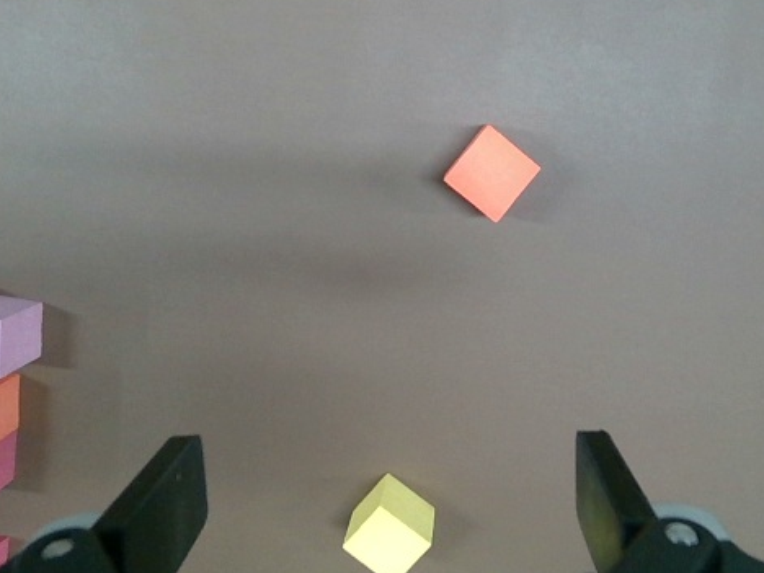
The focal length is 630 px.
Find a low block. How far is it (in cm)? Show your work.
Pixel: (390, 524)
Edge pixels: (365, 563), (417, 494)
Apparent size = √((417 - 365)² + (563 - 494)²) = 86 px
True size ≈ 8.0 cm
Distance = focal length · true size / apparent size = 630 · 8.0 / 86 = 58.6 cm
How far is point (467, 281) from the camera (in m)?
0.617
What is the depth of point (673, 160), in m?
0.590
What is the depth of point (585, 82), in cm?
58.4
